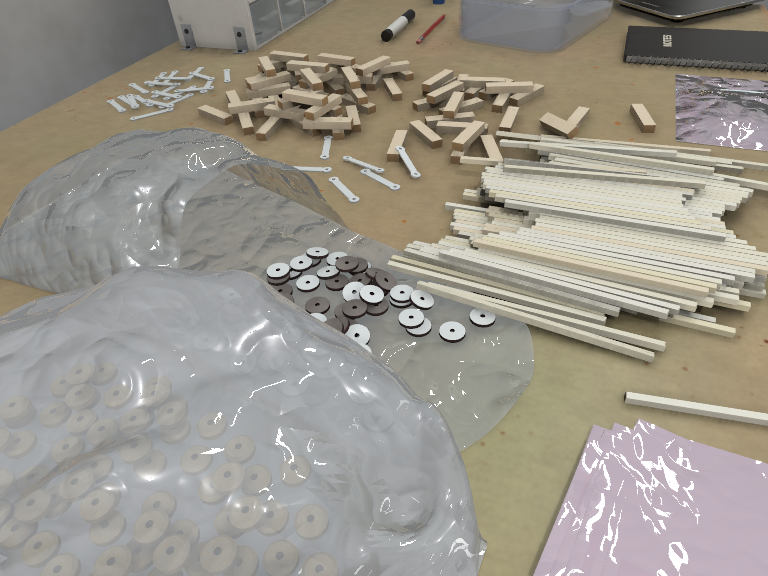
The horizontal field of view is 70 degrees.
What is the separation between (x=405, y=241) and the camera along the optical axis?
50.6 cm

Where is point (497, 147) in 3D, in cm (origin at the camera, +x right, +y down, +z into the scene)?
(12.8, -15.8, 61.4)

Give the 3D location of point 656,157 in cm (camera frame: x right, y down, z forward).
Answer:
(29.2, -14.0, 58.3)

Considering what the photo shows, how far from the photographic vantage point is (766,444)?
32.9cm

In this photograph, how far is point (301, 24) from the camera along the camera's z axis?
3.495 feet

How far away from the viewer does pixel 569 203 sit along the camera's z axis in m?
0.488

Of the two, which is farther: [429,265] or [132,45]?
[132,45]

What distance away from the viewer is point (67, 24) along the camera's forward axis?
35.54 inches

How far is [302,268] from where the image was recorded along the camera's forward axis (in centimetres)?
47.1

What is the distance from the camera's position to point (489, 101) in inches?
28.98

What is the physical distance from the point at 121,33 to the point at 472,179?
2.624 ft

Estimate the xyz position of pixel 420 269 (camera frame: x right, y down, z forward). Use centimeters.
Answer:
(3.1, -1.6, 46.0)

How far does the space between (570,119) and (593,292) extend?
327 millimetres

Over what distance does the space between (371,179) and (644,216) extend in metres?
0.276

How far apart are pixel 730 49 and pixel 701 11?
6.97 inches

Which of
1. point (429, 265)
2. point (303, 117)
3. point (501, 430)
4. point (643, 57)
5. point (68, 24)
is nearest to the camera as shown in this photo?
point (501, 430)

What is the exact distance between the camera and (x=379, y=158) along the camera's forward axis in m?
0.631

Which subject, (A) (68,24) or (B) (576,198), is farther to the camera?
(A) (68,24)

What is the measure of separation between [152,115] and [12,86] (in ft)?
0.878

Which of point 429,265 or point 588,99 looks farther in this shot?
point 588,99

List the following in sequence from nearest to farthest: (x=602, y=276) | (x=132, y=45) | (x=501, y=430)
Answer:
(x=501, y=430), (x=602, y=276), (x=132, y=45)

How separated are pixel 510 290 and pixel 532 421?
4.77 inches

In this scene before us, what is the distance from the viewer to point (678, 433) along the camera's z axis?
33.8 centimetres
